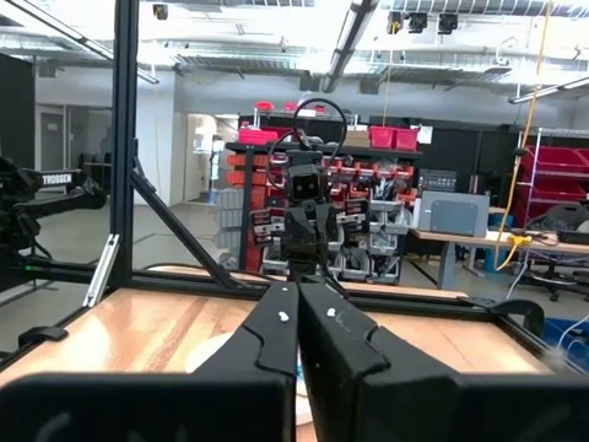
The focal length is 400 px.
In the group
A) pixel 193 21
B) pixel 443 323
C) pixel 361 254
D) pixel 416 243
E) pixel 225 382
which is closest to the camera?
pixel 225 382

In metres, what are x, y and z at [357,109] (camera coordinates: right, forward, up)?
(0.711, 4.672, 1.269)

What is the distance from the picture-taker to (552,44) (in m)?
4.154

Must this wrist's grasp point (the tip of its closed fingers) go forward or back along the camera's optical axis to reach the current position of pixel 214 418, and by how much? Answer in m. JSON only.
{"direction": "back", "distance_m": 0.073}

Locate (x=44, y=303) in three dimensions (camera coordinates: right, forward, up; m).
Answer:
(-1.787, 2.702, -0.594)

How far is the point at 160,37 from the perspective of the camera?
4.282 metres

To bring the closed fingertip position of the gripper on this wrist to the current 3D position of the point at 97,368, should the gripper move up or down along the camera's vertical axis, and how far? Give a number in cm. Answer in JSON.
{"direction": "down", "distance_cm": 15.9}

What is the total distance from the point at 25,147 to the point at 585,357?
360.9cm

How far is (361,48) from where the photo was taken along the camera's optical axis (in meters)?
4.372

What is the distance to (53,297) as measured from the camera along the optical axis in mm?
2818

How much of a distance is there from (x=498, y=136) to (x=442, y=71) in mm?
1154

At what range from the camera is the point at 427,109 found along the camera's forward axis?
4597mm

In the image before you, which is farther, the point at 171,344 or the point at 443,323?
the point at 443,323

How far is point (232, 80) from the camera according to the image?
474.1cm

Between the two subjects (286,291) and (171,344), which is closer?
(286,291)

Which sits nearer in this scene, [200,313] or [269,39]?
[200,313]

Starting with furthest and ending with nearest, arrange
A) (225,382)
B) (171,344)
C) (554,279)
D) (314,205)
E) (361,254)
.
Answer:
(554,279) → (361,254) → (314,205) → (171,344) → (225,382)

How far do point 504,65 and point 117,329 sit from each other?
492.5 centimetres

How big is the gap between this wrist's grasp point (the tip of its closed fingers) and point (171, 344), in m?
0.493

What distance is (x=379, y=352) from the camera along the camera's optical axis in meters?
0.066

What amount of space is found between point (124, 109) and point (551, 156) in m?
3.994

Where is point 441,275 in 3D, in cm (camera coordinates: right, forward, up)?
(91.8, 261.5, -34.6)

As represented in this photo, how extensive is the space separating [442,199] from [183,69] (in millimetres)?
3743

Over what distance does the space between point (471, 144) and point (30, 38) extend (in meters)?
4.838

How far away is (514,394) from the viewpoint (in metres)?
0.038

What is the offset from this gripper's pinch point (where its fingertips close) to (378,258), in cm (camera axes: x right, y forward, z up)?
(46.1, 217.3, -19.0)

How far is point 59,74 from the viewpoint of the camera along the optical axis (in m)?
4.492
